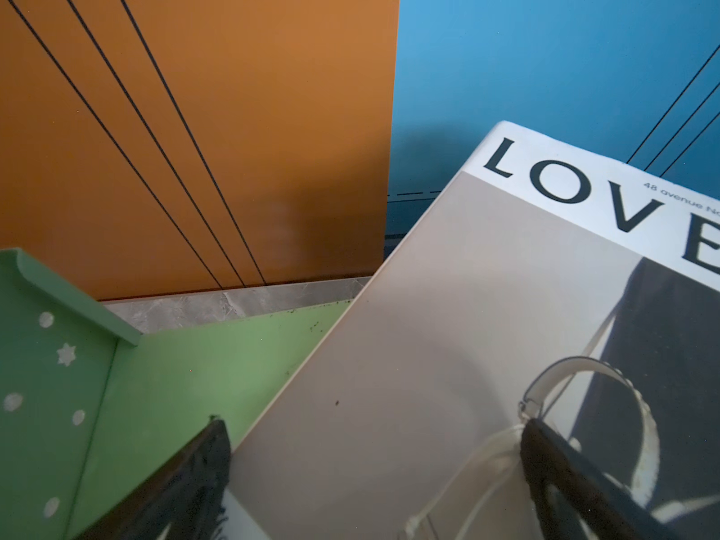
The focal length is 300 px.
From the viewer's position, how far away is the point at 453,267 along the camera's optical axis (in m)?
0.139

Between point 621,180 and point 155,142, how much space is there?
0.390 metres

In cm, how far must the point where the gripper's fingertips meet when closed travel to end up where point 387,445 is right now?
1.0

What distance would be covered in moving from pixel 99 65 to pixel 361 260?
0.358 metres

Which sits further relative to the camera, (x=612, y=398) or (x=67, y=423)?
(x=67, y=423)

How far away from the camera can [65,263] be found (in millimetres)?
446

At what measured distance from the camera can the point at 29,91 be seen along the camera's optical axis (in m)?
0.265

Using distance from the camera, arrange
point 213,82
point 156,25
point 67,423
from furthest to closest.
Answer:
point 213,82 > point 156,25 > point 67,423

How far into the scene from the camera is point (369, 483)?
0.098 meters

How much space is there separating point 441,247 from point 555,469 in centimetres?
9.2

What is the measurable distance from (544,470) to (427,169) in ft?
1.090

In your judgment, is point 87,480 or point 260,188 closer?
point 87,480

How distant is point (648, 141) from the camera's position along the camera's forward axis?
363 mm

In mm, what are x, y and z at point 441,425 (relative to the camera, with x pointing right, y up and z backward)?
(29, -50, -104)

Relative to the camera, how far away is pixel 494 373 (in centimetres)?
11.2

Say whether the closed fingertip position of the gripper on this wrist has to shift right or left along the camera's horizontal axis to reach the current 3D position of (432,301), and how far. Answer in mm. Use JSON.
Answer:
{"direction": "right", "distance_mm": 26}

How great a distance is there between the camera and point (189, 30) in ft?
0.788

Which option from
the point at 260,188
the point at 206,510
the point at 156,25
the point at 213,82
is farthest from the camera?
the point at 260,188

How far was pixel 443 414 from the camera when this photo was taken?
0.348 feet

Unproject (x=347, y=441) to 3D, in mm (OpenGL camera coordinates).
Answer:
(-4, -54, -104)

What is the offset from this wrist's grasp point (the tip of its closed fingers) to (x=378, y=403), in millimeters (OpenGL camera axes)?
(1, 4, -14)

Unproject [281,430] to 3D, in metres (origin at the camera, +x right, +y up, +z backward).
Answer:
(-0.026, -0.051, -0.105)

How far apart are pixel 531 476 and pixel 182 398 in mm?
149

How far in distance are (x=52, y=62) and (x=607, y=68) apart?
0.493 metres

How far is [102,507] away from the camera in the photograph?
129 mm

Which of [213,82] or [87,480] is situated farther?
[213,82]

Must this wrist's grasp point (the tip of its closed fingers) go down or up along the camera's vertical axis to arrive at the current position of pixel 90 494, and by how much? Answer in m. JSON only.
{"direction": "down", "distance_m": 0.036}
